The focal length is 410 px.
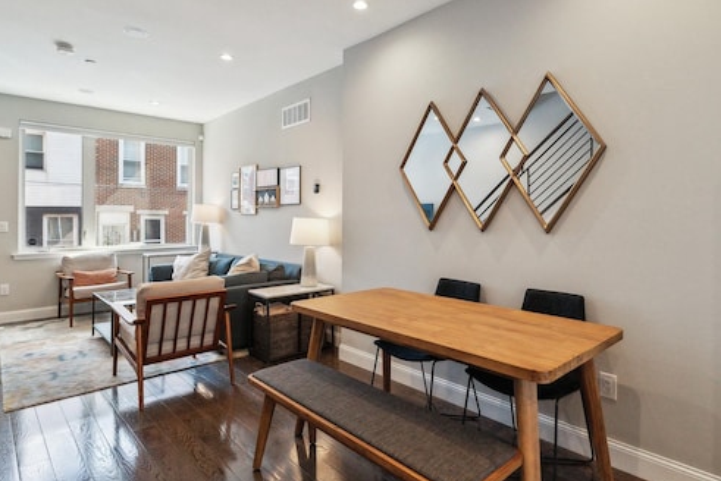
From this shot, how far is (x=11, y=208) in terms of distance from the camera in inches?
201

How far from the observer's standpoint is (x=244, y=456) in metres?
2.31

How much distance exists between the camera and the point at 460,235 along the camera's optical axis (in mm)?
2790

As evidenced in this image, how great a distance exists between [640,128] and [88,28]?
389cm

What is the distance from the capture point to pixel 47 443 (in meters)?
2.43

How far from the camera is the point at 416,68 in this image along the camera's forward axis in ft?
9.84

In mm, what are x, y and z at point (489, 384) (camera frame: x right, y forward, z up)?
(659, 2119, -728)

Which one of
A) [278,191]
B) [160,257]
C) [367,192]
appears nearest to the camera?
[367,192]

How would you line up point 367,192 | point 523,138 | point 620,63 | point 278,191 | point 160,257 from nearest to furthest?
point 620,63 < point 523,138 < point 367,192 < point 278,191 < point 160,257

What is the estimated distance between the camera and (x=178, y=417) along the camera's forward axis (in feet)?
9.02

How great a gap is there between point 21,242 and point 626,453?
646 centimetres

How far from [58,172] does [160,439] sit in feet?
15.0

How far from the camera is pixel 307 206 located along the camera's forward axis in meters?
4.51

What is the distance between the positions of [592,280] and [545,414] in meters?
0.85

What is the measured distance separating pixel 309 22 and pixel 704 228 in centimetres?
283

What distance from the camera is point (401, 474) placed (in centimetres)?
142

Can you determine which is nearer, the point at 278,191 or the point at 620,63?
the point at 620,63

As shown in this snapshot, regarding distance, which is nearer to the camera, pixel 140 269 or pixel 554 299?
pixel 554 299

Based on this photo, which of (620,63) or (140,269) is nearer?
(620,63)

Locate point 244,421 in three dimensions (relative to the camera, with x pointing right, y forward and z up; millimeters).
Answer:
(-729, 2691, -1137)

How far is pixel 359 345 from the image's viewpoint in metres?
3.59

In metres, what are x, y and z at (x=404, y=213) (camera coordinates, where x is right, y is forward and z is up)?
(0.34, 3.15, 0.22)

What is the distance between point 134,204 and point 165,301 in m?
3.85
